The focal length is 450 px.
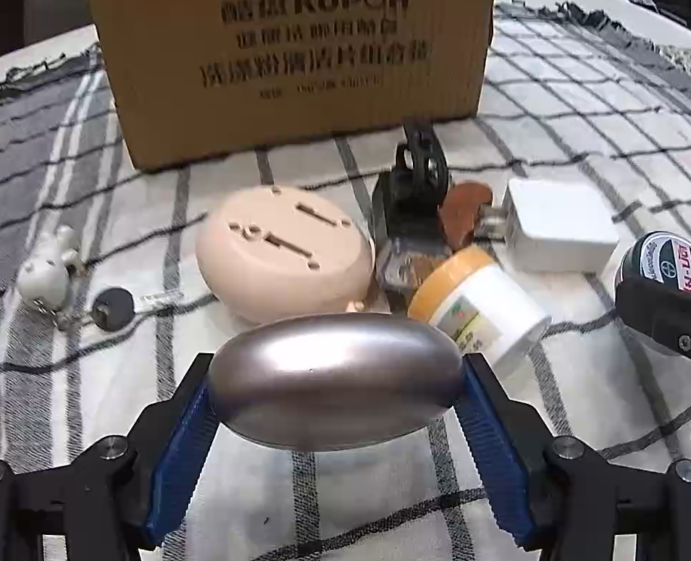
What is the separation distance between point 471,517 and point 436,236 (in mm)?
106

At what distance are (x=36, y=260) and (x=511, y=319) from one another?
0.659 ft

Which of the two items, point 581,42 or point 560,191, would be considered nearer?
point 560,191

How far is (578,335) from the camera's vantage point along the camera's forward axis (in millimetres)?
177

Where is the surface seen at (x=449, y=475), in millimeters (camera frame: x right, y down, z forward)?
(36, 68, 140)

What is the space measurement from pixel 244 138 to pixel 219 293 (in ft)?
0.427

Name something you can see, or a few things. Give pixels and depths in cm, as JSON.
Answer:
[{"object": "white charger block", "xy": [558, 224], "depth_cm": 19.1}, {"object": "yellow lid", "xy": [446, 279], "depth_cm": 15.1}, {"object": "open cardboard box", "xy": [293, 24], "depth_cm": 20.4}, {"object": "small white figure keychain", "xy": [51, 267], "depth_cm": 17.3}]

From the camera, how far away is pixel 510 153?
263 millimetres

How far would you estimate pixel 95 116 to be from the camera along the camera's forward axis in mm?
309

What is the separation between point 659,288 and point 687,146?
28.1cm

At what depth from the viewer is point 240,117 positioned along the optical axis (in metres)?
0.238

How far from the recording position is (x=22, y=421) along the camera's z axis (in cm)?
14.5

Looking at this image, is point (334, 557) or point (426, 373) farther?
point (334, 557)

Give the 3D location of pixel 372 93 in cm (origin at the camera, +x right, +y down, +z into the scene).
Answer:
(1.7, -11.2, 25.0)

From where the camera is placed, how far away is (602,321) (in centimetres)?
18.1

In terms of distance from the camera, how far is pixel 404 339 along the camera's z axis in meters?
0.099

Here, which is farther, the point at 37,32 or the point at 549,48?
the point at 37,32

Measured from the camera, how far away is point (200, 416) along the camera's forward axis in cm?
9.3
